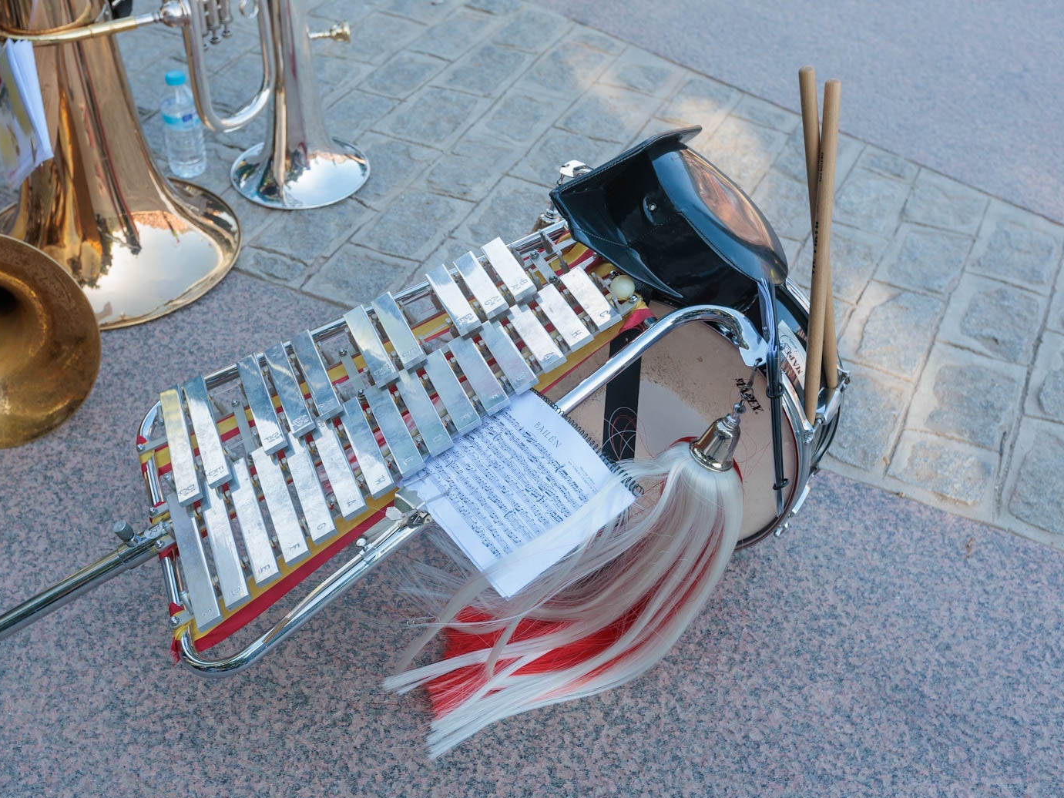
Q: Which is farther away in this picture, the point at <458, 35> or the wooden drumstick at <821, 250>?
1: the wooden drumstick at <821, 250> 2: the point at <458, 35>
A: 2: the point at <458, 35>
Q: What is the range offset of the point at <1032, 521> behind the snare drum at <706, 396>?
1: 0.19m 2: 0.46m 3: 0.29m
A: 3: 0.29m
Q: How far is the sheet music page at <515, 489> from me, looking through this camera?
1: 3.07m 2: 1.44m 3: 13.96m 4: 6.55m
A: 2: 1.44m
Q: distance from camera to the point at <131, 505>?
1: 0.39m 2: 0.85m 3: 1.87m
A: 3: 1.87m
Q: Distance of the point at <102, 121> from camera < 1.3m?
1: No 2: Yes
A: 1: No
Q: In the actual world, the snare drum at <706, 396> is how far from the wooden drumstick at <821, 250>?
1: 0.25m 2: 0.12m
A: 1: 0.25m
